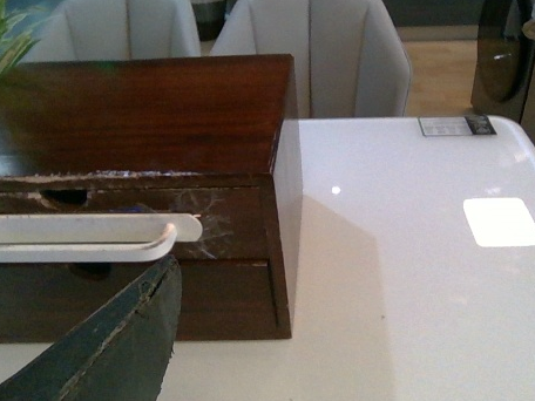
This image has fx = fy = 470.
Q1. What's the approach-axis offset to the box seen at (122, 121) from the fingertips? [cm] Round it. Answer in JSON.
A1. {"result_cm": 34}

